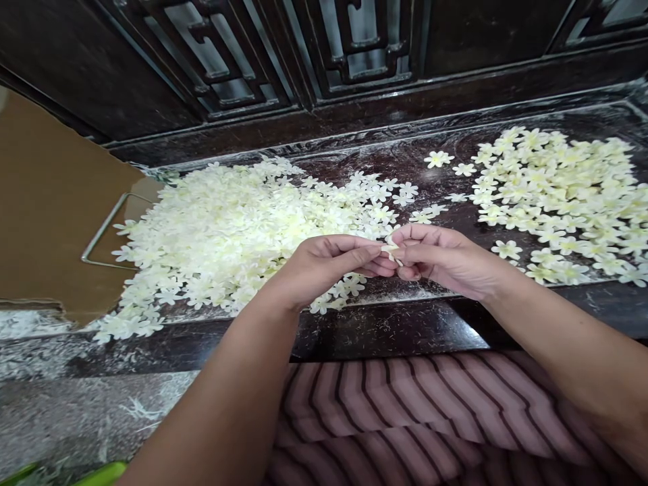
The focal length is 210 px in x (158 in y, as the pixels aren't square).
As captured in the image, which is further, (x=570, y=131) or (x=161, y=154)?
(x=161, y=154)

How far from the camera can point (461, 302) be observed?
225 millimetres

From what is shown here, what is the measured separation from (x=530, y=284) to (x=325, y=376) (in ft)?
0.70

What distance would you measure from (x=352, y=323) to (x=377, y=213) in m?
0.20

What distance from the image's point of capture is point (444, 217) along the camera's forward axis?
0.28m

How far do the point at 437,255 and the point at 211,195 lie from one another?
352 millimetres

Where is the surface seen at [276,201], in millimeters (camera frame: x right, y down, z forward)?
(-69, -83, 337)

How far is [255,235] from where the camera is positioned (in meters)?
0.29

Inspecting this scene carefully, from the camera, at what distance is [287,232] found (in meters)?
0.29

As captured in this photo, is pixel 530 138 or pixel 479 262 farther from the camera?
pixel 530 138

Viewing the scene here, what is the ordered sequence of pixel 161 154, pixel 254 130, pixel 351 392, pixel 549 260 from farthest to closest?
pixel 161 154
pixel 254 130
pixel 549 260
pixel 351 392

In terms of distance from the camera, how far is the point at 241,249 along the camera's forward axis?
0.29 metres

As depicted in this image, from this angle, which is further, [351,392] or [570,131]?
[570,131]

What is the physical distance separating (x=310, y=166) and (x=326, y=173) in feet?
0.14

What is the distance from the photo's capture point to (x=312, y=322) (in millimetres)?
266

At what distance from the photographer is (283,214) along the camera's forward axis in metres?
0.30

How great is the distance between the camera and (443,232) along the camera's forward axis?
6.96 inches

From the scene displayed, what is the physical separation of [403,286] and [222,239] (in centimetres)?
25.6

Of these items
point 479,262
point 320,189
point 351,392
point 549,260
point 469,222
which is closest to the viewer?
point 479,262

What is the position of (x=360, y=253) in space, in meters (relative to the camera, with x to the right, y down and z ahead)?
(0.031, 0.011, 0.171)

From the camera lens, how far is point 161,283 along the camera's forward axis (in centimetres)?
34.7

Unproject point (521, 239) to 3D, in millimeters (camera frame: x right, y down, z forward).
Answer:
(252, -7, 235)

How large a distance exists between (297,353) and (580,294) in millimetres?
332
